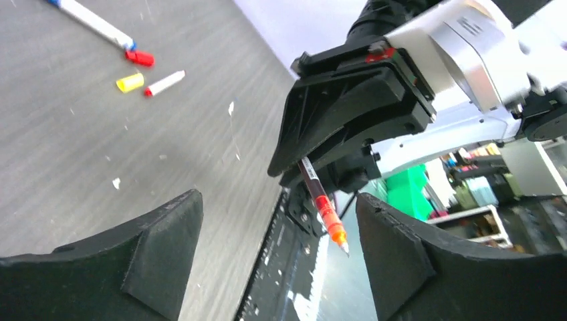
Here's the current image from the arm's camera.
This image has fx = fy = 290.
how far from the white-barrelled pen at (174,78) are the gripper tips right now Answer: Measured from the fingertips, the white-barrelled pen at (174,78) is 12.4 inches away.
